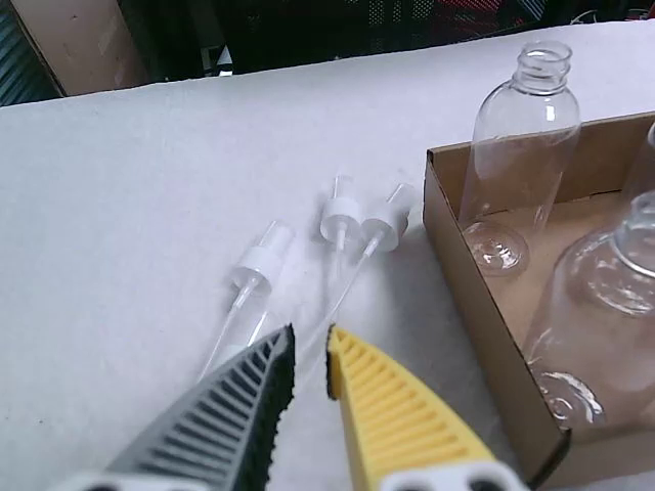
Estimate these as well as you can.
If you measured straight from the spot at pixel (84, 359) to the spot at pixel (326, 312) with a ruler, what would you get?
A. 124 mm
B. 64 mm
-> A
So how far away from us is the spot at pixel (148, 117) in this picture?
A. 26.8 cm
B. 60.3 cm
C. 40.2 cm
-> C
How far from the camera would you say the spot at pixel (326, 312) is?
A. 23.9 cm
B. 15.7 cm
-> A
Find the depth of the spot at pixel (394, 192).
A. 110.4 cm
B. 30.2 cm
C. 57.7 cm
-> B
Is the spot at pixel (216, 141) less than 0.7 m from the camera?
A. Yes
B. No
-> A
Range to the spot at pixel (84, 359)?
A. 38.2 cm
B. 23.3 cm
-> B
